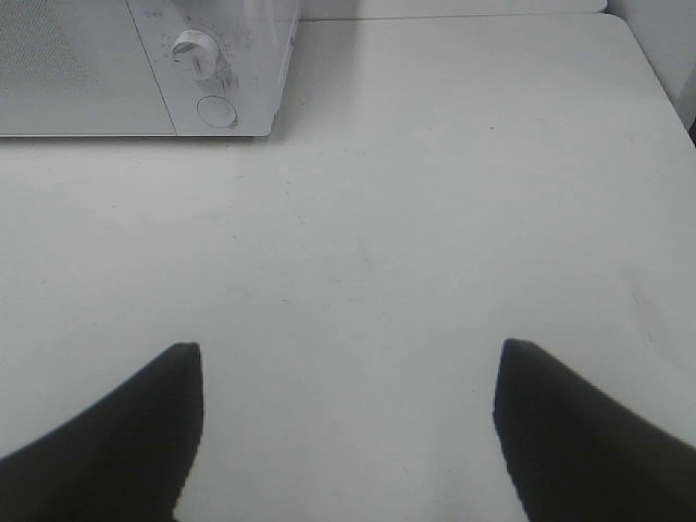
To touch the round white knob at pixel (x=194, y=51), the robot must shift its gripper 116 mm to the left, 57 mm up and 367 mm forward.
